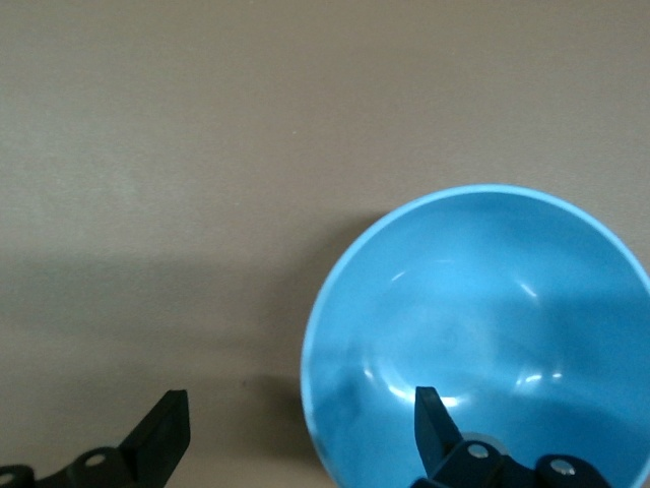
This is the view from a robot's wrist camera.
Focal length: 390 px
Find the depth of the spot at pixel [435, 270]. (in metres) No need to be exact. 0.18 m
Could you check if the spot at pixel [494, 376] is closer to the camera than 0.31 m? yes
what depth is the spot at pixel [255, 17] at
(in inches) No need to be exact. 8 in
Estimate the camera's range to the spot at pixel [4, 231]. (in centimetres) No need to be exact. 19 cm
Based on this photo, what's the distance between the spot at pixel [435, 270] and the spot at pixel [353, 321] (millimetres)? 45 mm
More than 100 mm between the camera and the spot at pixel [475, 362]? yes
